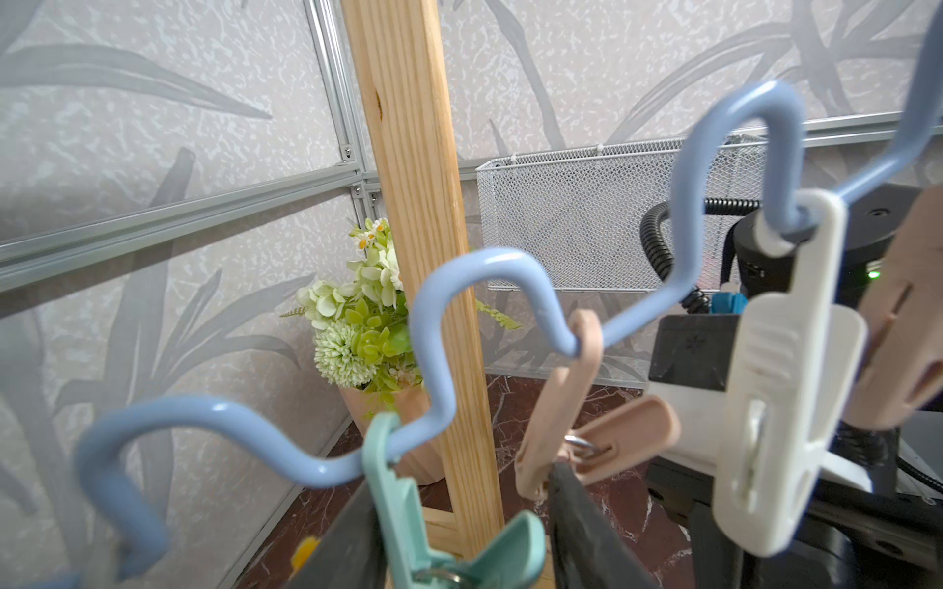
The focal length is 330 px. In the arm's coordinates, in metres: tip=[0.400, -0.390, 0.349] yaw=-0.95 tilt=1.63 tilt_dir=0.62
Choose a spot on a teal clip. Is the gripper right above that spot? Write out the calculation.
Teal clip: at (403, 505)
Going straight down, the gripper lands at: (470, 479)
Error right in the image ≈ -0.014 m
Error up in the image ≈ -0.015 m
Image right, in the arm's axes = (cos(yaw), sin(yaw)) = (cos(-0.95), sin(-0.95)) = (0.582, -0.813)
Image up, in the arm's axes = (-sin(yaw), cos(yaw)) = (0.813, 0.582)
Move = error right × image right + error up × image up = -0.014 × (0.582, -0.813) + (-0.015) × (0.813, 0.582) = (-0.020, 0.003) m
New position = tip + move = (0.400, -0.390) + (-0.020, 0.003) = (0.380, -0.387) m
Length of the move = √((-0.020)² + 0.003²) = 0.02022 m
Lined up (within 0.02 m)? 0.02022 ≥ 0.02, so no
